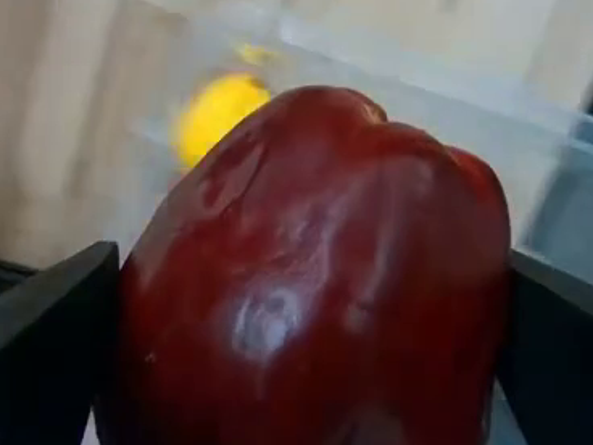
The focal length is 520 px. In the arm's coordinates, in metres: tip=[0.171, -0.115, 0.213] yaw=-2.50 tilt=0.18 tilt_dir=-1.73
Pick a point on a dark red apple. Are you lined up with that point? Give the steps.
Dark red apple: at (318, 271)
Where the gripper would land: (296, 269)
Offset right in the picture ≈ -0.005 m (measured parallel to the ground, though from here the point appears right of the landing spot)
Offset up in the picture ≈ 0.014 m
Picture right, in the arm's axes = (cos(yaw), sin(yaw)) = (cos(-2.50), sin(-2.50)) = (-0.801, -0.598)
Picture up, in the arm's axes = (-sin(yaw), cos(yaw)) = (0.598, -0.801)
Move = offset right * picture right + offset up * picture up = -0.005 * (-0.801, -0.598) + 0.014 * (0.598, -0.801) = (0.012, -0.008) m
New position = tip + move = (0.171, -0.115) + (0.012, -0.008) = (0.183, -0.123) m
Length of the move = sqrt(0.012^2 + (-0.008)^2) = 0.014 m
Lined up (within 0.02 m)? 0.014 < 0.02, so yes
